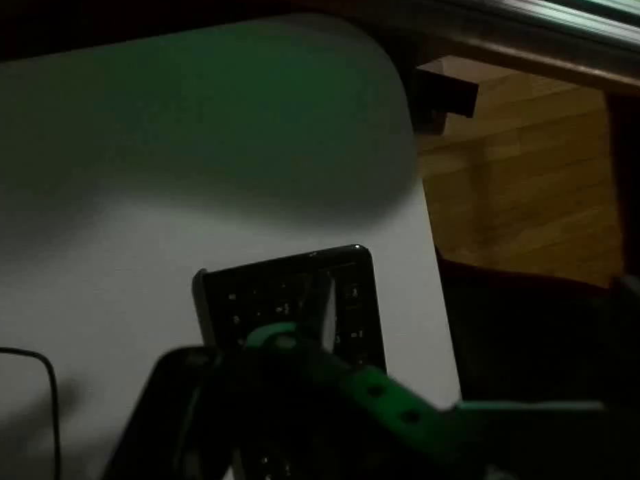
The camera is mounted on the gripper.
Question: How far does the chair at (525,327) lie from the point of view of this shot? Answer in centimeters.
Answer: About 41.2 centimeters.

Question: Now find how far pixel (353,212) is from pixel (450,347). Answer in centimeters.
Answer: About 16.1 centimeters.

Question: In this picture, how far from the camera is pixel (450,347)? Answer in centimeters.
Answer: About 46.5 centimeters.

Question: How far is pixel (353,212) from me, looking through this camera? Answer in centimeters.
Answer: About 42.6 centimeters.

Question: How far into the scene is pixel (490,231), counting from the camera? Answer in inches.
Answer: About 49.8 inches.

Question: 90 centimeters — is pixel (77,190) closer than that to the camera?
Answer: Yep.

